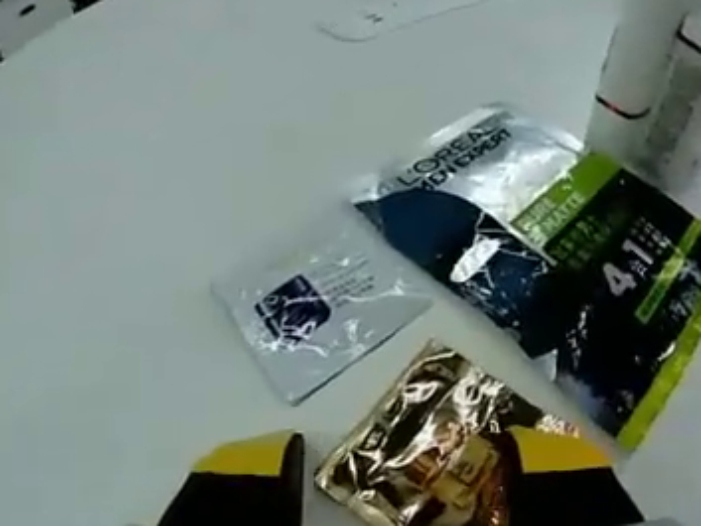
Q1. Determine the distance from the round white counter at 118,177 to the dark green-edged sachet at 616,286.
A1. I'd say 26.3 centimeters.

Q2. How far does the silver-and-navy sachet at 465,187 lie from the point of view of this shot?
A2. About 17.9 centimeters from the camera.

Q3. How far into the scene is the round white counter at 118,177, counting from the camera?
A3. It's roughly 22.0 centimeters from the lens.

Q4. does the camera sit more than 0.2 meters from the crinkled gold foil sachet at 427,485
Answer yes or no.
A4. No.

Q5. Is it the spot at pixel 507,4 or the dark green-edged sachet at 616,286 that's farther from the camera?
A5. The spot at pixel 507,4, it's more distant.

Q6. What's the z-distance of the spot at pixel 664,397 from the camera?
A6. Approximately 11.3 centimeters.

